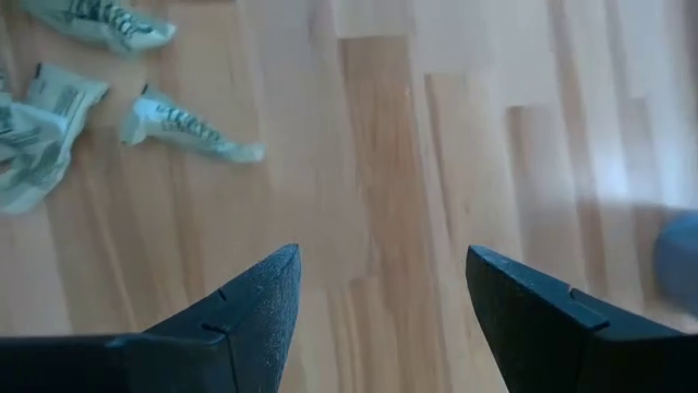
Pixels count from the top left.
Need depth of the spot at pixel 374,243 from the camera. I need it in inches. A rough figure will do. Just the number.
7
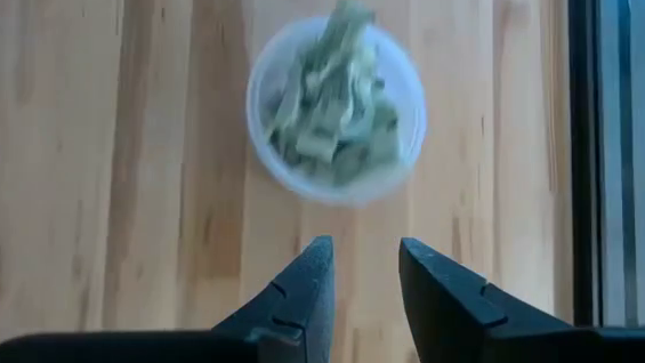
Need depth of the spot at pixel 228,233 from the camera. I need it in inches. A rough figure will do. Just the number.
11
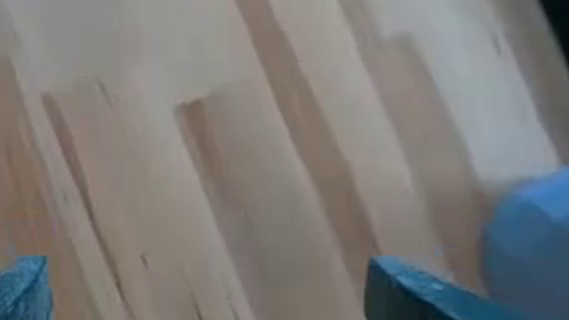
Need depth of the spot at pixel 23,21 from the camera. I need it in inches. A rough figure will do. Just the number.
9
